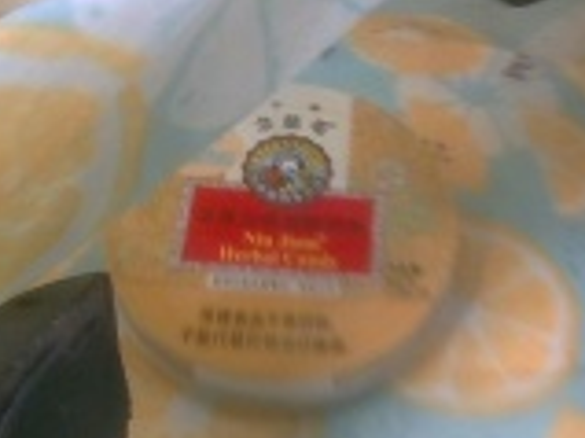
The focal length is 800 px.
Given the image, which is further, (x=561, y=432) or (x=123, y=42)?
(x=561, y=432)

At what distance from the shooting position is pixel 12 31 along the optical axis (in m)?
0.10

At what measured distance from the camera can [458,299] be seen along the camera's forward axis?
0.17m

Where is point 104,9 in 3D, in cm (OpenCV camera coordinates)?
(-2.5, -2.8, 11.2)

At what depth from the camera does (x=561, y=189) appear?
186 millimetres

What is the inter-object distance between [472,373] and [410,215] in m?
0.04

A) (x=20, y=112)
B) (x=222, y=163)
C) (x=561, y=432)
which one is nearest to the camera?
(x=20, y=112)

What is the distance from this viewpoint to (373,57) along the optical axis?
0.21m

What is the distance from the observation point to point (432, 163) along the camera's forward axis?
18.5cm

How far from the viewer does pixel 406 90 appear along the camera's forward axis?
201 mm

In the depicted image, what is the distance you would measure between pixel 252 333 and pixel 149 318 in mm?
21

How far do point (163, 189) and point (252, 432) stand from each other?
0.05 meters

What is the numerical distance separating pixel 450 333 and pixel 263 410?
0.04m

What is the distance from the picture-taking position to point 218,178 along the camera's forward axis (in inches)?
6.85

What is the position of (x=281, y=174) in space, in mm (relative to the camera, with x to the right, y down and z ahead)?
(-2, -9, 176)

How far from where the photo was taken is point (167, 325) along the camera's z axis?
162 millimetres

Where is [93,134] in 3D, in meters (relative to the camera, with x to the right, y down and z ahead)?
(-0.027, -0.012, 0.115)

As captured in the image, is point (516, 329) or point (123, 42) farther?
point (516, 329)

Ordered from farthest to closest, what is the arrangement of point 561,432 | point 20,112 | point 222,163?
point 222,163 → point 561,432 → point 20,112

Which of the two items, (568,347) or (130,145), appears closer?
(130,145)

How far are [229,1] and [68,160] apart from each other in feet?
0.10

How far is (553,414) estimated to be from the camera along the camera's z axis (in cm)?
15.6

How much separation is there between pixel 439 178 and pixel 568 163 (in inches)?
1.35
